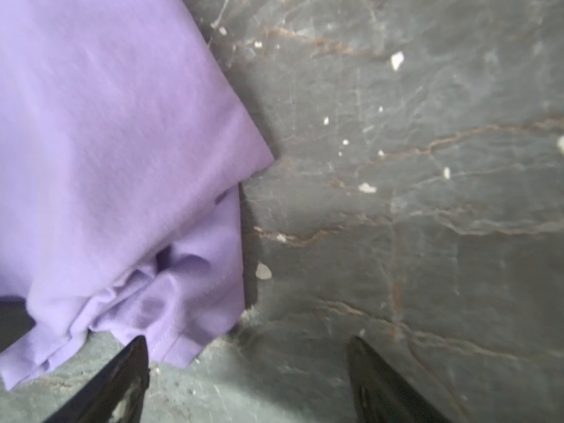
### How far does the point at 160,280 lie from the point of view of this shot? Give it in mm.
It's 98 mm away.

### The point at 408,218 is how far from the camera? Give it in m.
0.10 m.

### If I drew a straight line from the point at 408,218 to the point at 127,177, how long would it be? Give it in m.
About 0.11 m, straight-line.

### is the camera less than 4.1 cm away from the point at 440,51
no

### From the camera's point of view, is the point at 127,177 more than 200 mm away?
no

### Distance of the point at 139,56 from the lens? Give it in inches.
Estimated at 3 in.

